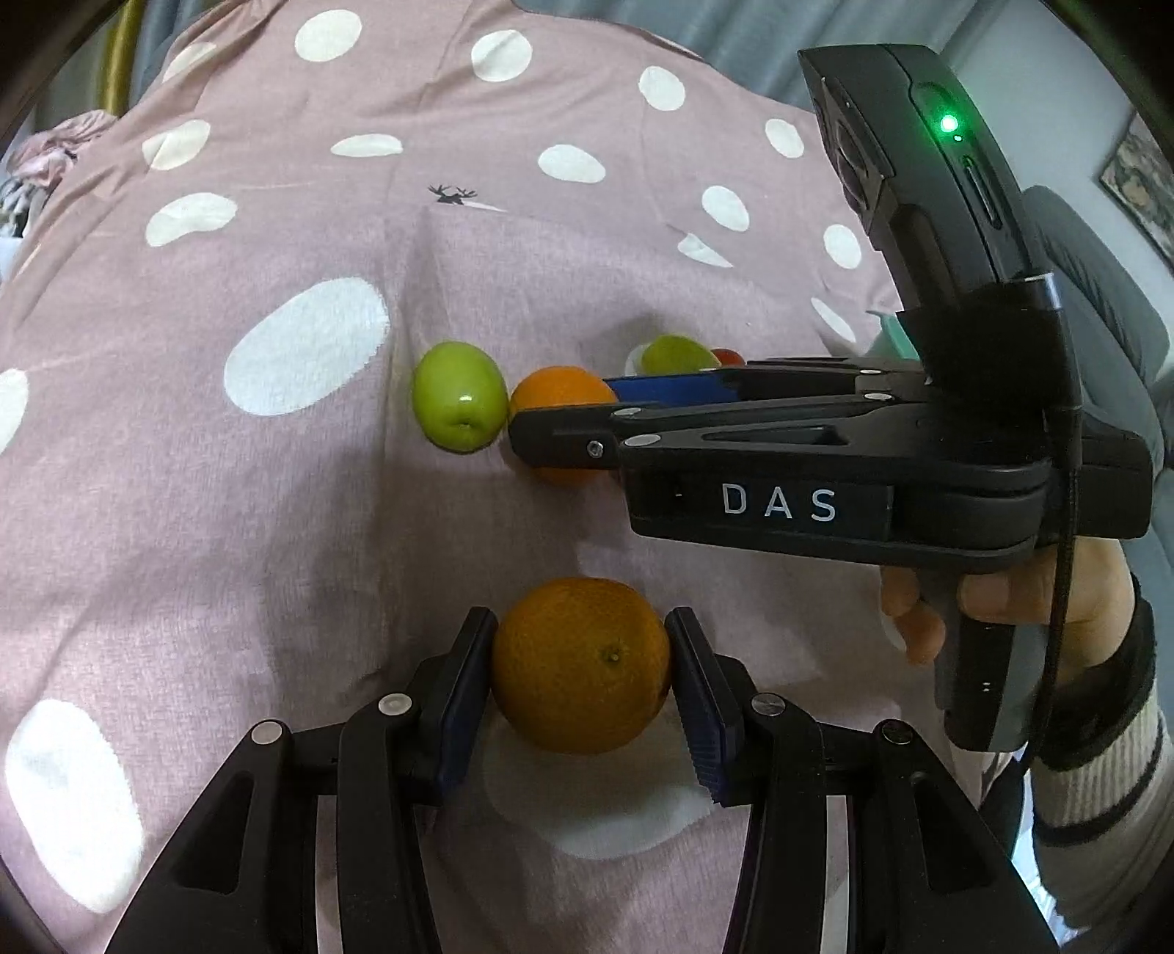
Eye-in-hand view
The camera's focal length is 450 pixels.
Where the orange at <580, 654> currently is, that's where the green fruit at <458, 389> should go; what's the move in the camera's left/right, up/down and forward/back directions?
42 mm right, 70 mm down, 55 mm back.

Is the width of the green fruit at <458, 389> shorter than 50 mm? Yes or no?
Yes.

